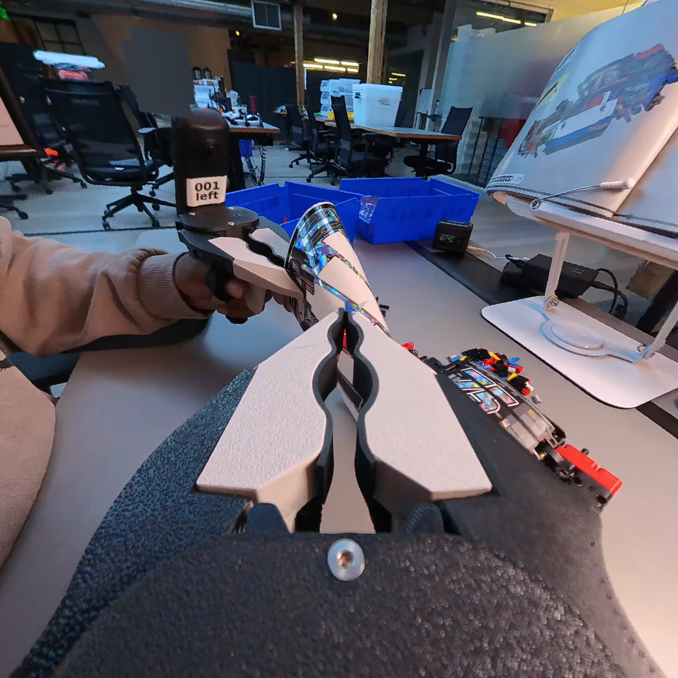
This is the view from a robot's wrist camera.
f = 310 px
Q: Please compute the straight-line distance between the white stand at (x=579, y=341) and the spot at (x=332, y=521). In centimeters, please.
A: About 40.0 cm
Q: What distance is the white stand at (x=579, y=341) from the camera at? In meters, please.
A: About 0.412 m
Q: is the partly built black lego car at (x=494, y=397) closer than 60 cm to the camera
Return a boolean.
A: True
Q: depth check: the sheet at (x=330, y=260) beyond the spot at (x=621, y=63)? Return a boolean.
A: False
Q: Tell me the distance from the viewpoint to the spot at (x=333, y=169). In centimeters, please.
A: About 471.0 cm
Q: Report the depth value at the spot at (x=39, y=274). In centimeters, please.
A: About 36.0 cm
